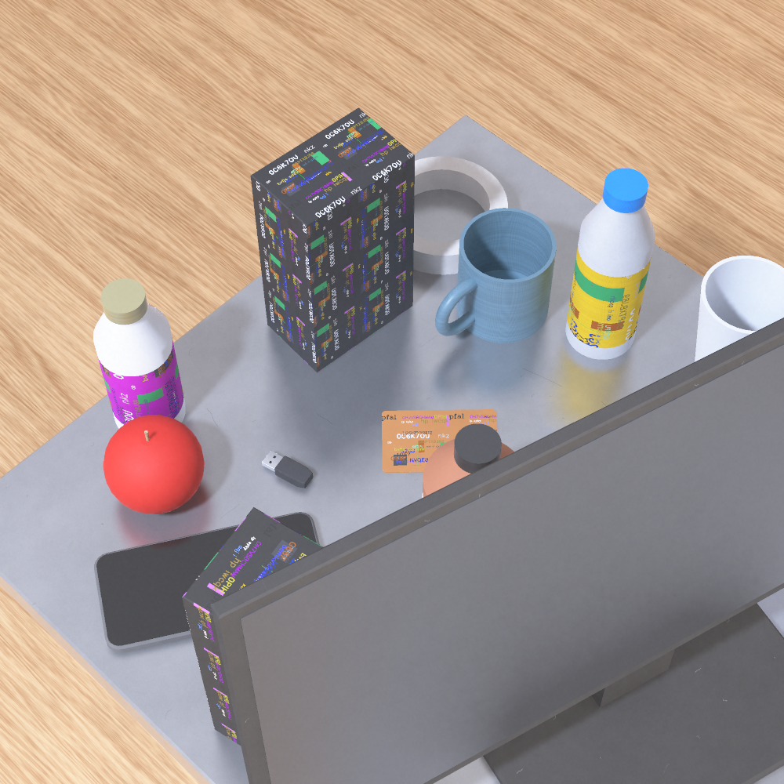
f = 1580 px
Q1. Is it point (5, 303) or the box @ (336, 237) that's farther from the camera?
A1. point (5, 303)

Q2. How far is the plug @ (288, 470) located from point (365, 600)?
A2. ~18 in

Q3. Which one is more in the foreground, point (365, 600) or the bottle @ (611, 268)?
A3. point (365, 600)

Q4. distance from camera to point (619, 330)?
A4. ~47 in

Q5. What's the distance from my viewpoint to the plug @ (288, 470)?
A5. ~45 in

